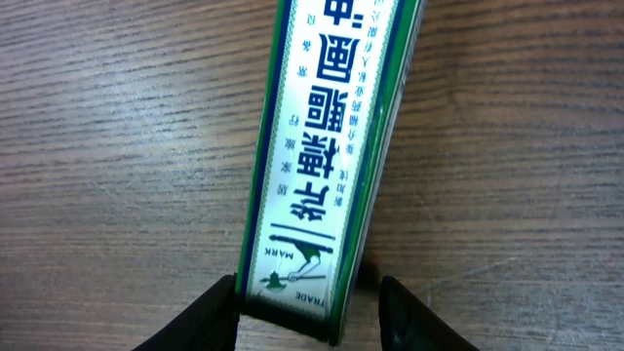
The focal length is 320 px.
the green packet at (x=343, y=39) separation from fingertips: 0.07 meters
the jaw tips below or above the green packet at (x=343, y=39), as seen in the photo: below
